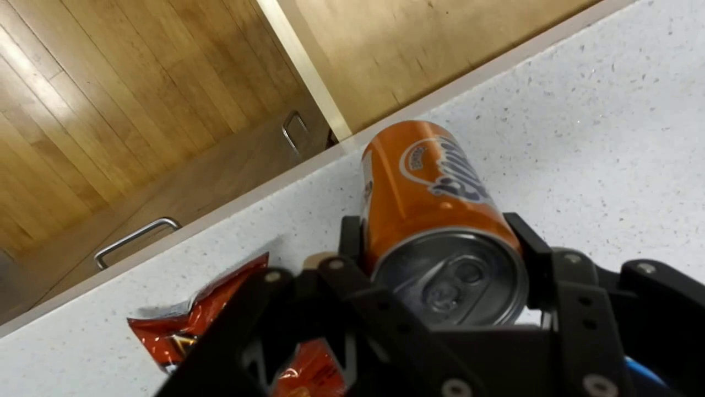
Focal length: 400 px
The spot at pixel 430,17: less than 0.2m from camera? No.
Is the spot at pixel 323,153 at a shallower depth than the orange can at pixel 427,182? No.
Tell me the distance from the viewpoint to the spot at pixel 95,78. Approx. 1.088m.
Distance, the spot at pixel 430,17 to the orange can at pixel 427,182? Approx. 0.267m.
